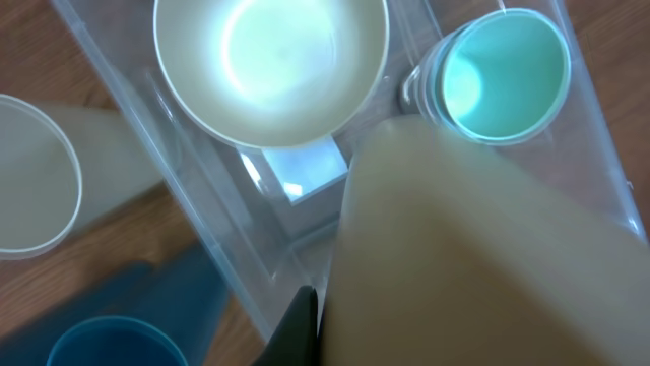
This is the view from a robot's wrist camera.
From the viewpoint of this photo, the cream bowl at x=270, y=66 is 30 centimetres away.
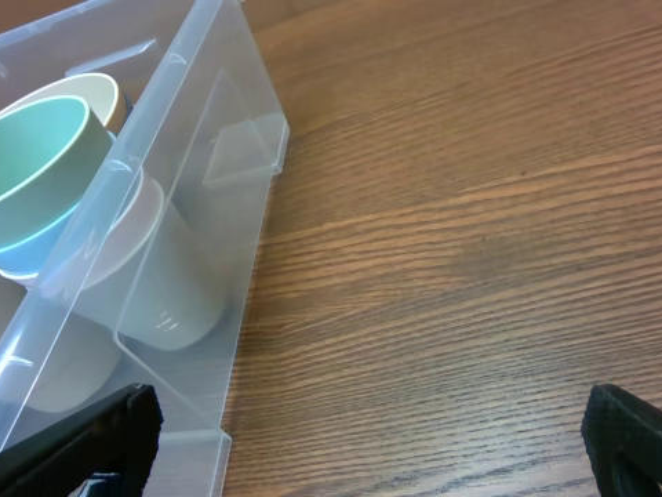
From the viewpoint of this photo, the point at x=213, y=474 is 22 centimetres away.
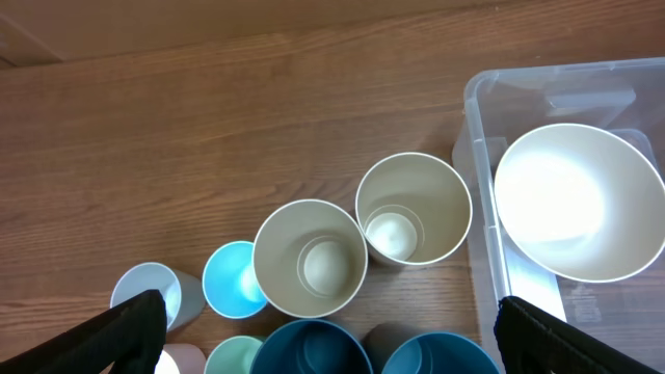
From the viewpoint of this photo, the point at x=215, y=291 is 35 centimetres away.
